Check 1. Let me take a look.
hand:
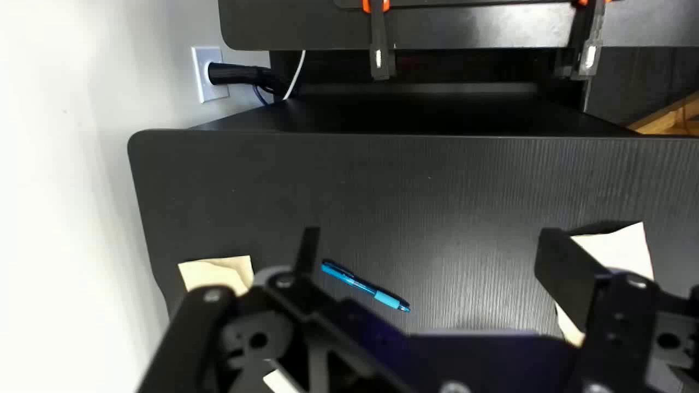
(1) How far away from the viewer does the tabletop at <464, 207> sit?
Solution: About 0.46 m.
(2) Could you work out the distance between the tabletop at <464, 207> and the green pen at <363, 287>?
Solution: Roughly 0.16 m.
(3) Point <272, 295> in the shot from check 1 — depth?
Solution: Its depth is about 0.11 m.
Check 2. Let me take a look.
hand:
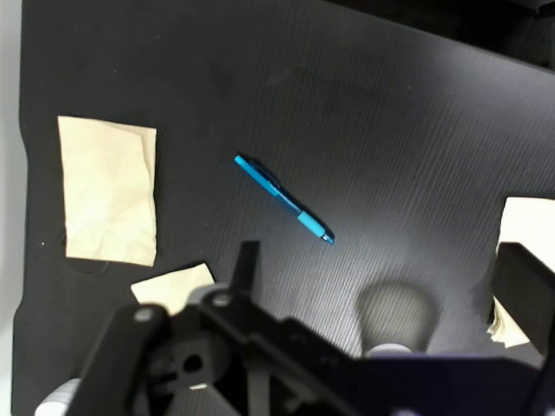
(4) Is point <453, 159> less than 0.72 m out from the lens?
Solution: yes
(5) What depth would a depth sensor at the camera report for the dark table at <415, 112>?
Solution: The depth is 0.40 m.
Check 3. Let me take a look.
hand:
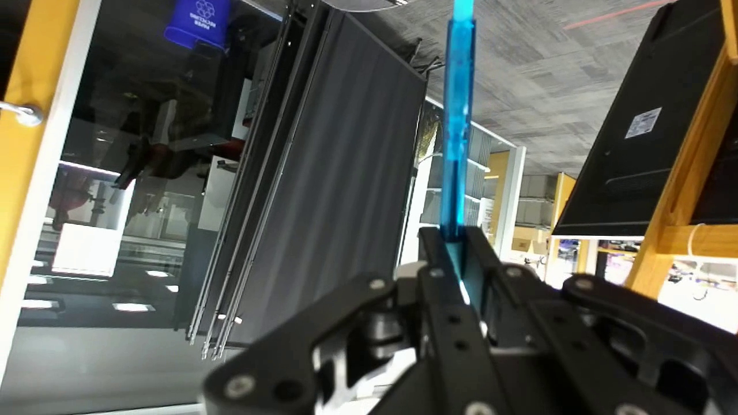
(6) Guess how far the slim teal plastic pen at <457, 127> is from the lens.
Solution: It's about 0.15 m away.
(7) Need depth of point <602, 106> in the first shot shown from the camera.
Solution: Depth: 1.13 m.
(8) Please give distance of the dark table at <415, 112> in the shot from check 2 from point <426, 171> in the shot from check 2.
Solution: Around 0.06 m, point to point.
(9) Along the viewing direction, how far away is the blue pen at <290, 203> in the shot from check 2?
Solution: 0.45 m or so.
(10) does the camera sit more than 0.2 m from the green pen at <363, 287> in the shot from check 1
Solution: yes
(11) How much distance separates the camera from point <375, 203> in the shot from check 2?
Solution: I'd estimate 0.44 m.
